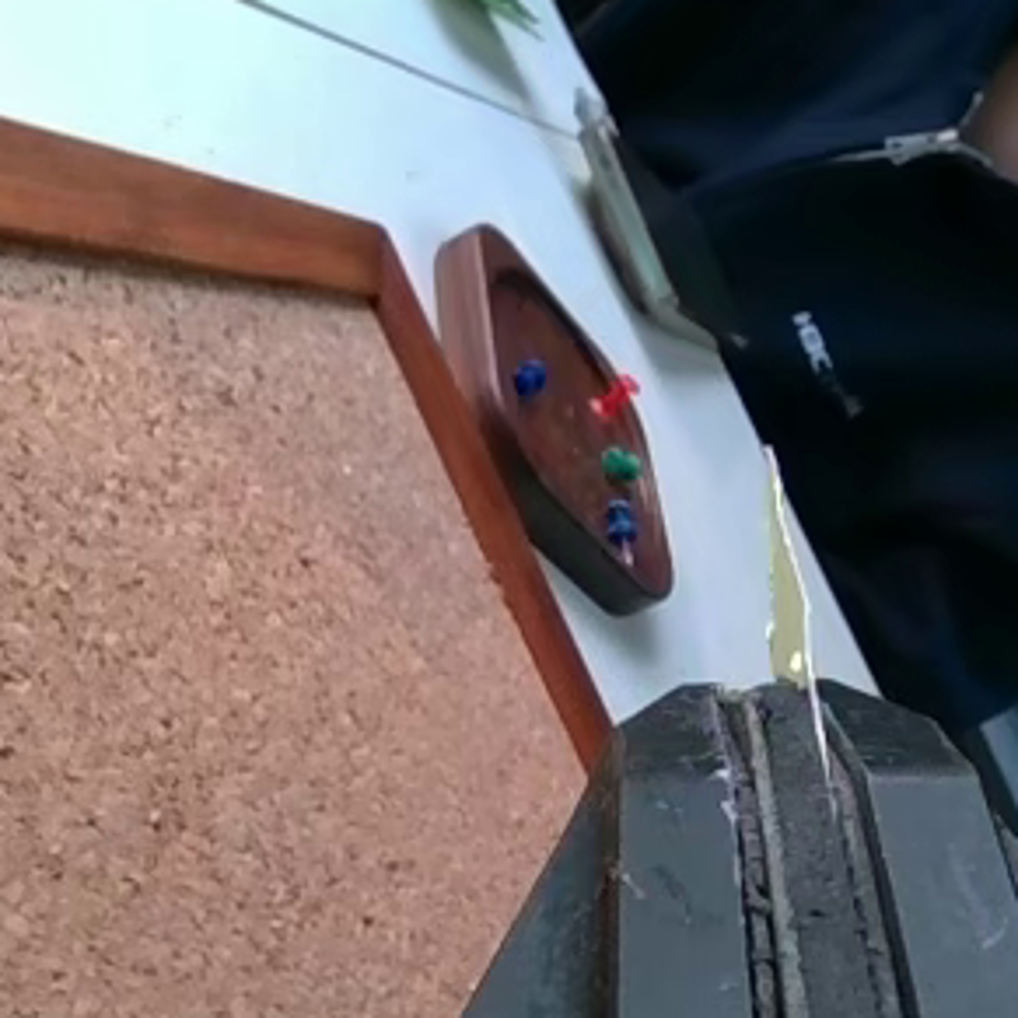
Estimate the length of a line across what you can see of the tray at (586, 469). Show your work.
Real size ~ 10.9 cm
Edges: (477, 229), (650, 608)
Apparent size = sqrt((650 - 477)**2 + (608 - 229)**2) = 417 px
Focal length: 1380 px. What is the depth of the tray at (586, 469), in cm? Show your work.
Distance from the camera = focal length * real size / apparent size = 1380 * 10.9 / 417 = 36.1 cm
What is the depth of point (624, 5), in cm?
65.9
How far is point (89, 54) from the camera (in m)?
0.241
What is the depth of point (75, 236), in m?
0.192
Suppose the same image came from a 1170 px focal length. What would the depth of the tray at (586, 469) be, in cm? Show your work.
Distance from the camera = focal length * real size / apparent size = 1170 * 10.9 / 417 = 30.6 cm
